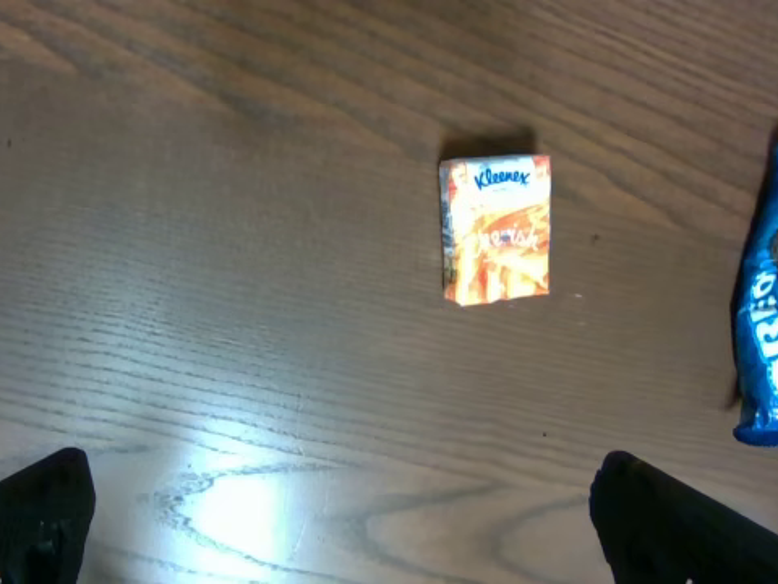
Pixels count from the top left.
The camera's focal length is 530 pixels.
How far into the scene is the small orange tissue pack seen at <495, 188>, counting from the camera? 26.1 cm.
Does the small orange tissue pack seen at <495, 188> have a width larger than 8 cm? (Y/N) N.
